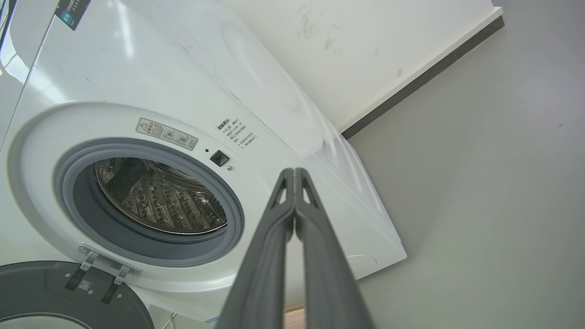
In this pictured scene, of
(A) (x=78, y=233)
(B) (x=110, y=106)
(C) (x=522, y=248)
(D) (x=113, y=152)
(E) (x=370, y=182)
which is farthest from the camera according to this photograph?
(E) (x=370, y=182)

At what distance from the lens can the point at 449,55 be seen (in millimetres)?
825

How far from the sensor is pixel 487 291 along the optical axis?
1.316ft

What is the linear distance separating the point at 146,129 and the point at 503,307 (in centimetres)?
65.7

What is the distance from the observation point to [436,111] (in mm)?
770

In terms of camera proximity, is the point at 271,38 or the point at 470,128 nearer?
the point at 470,128

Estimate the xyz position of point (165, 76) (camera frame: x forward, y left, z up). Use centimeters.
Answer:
(26.7, 15.1, 10.2)

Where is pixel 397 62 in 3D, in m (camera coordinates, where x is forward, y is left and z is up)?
(0.843, -0.398, 0.376)

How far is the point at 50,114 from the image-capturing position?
0.299 metres

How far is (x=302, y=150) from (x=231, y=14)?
0.465 m

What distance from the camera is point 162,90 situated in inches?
10.87

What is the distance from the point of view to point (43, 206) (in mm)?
412

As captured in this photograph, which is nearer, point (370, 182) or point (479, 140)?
point (479, 140)

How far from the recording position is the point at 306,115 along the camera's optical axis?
0.588 meters

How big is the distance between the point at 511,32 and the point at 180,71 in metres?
1.055

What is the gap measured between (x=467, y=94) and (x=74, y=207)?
1068 mm

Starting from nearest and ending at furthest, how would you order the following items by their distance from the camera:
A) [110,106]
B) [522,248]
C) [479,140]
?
1. [110,106]
2. [522,248]
3. [479,140]

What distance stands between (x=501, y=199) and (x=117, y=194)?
0.900 m

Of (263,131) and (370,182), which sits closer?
(263,131)

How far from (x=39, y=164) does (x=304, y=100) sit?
24.45 inches

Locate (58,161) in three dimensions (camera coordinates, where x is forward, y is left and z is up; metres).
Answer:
(0.354, 0.382, 0.000)

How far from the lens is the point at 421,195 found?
62.3cm

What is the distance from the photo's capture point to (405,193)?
661 mm
